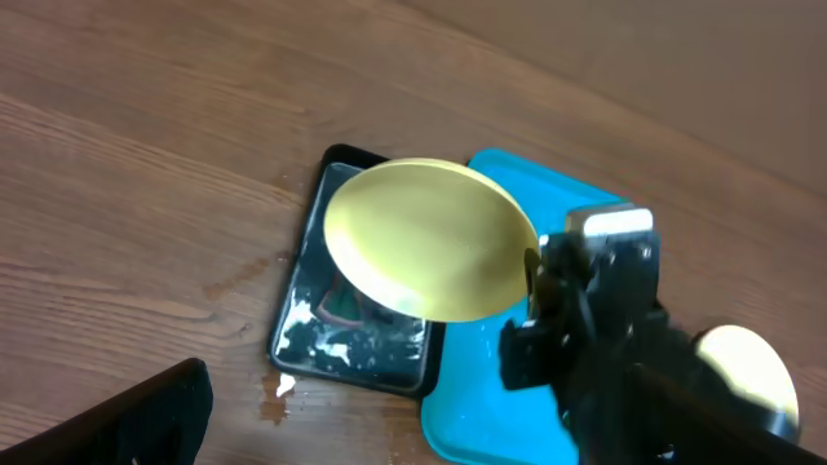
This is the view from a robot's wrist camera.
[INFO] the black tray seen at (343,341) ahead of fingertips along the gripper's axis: 11.7 in
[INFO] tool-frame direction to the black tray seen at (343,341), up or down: down
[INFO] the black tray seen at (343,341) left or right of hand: left
